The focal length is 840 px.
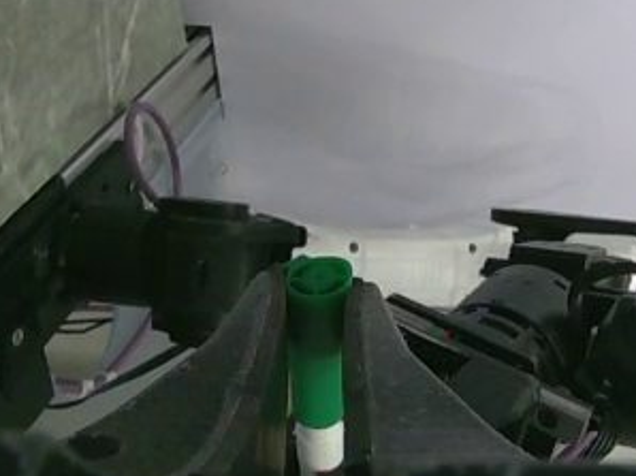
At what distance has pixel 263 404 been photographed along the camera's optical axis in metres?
0.09

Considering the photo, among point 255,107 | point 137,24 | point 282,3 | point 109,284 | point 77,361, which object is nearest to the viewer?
point 109,284

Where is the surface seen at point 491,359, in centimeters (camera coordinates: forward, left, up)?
(23.2, -4.8, -3.4)

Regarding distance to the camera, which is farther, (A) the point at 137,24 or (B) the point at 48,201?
(A) the point at 137,24

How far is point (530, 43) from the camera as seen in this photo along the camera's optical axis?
71.0 cm

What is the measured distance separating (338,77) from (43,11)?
31.8 centimetres

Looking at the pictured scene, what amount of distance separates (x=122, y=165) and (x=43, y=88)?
0.344 feet

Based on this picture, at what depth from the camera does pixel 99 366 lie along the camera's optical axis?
0.61 m

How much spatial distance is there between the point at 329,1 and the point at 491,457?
68.5 centimetres

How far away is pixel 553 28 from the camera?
697 mm

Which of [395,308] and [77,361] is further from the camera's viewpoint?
[77,361]

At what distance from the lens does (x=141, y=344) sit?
67.4cm

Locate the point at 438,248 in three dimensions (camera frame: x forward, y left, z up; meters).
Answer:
(0.561, -0.081, -0.007)

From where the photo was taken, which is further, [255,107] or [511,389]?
[255,107]

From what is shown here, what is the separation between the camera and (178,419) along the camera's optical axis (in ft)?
0.28

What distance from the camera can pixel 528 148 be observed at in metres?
0.78

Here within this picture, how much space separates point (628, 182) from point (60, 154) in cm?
51.6

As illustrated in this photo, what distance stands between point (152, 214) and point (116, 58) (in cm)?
14.7

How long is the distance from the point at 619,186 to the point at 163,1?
45.1 cm

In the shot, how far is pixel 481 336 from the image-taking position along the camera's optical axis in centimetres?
24.3

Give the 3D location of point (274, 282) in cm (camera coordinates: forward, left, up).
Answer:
(13.3, 0.7, -0.7)

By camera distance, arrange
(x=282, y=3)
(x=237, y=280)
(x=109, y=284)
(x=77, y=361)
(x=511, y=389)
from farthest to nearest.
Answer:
(x=282, y=3) → (x=77, y=361) → (x=109, y=284) → (x=237, y=280) → (x=511, y=389)

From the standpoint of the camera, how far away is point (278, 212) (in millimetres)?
874
